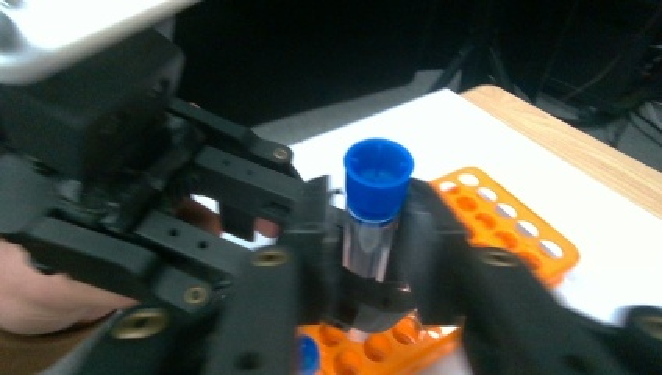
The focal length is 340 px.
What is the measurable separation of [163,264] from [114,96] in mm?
49

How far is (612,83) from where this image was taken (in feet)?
4.080

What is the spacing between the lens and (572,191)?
14.28 inches

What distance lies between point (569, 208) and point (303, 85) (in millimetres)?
993

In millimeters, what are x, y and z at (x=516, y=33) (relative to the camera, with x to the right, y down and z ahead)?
(707, -584, 1283)

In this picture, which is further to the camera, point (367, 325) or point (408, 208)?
point (367, 325)

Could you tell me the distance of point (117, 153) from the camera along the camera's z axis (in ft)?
0.356

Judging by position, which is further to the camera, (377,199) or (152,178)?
(152,178)

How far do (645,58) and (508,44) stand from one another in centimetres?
46.3

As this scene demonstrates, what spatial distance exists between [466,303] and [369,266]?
0.031 m

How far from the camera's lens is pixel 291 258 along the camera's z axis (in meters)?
0.066

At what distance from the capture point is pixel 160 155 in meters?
0.121

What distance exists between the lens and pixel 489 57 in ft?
4.542

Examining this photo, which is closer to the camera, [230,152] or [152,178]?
[152,178]

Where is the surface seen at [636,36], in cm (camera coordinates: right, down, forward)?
(99.4, -48.8, 109.8)

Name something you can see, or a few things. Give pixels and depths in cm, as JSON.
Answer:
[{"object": "blue cap", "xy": [378, 178], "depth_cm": 7.9}]

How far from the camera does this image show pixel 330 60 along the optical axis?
3.928 ft

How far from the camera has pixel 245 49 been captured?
1.000 meters
